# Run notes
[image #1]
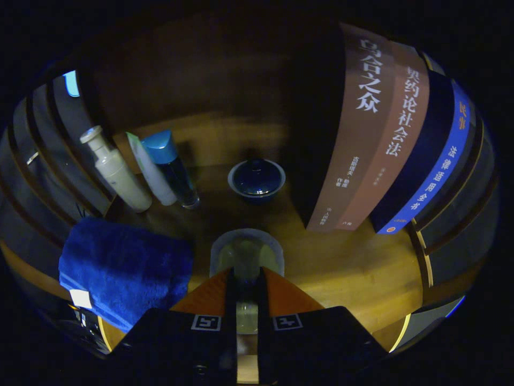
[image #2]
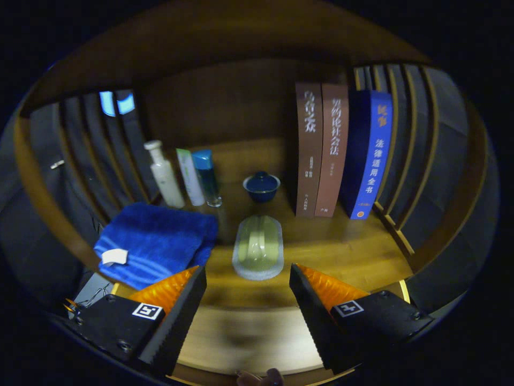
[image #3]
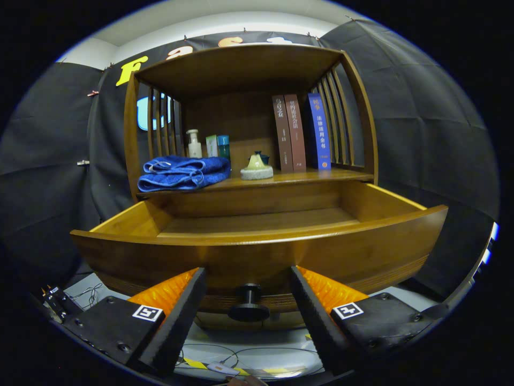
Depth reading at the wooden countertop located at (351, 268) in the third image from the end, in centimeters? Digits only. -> 17.6
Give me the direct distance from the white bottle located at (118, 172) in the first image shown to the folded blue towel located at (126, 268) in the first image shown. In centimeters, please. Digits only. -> 15.2
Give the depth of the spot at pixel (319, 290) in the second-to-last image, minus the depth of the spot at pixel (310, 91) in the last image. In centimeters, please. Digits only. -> -48.4
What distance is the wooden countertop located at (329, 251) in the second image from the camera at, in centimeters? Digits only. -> 24.7
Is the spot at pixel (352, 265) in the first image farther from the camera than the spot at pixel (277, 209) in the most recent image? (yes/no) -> No
